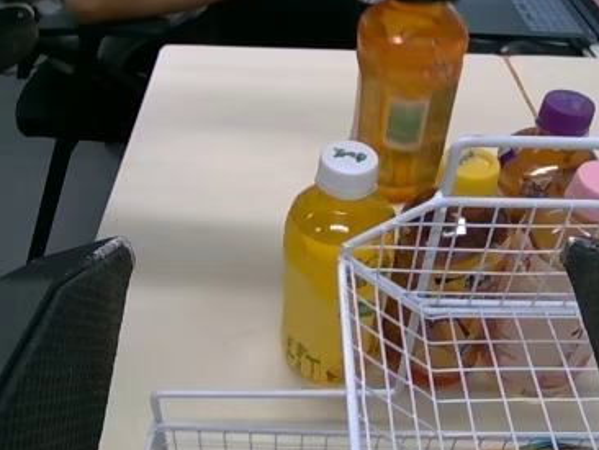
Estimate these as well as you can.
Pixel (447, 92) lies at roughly 34.6 cm from the camera.
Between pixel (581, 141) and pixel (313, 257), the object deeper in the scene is pixel (313, 257).
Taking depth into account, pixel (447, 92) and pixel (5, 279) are 30.3 cm apart.
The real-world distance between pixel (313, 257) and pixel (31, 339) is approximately 25.7 cm.
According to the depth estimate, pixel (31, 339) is 6.7 cm from the camera.
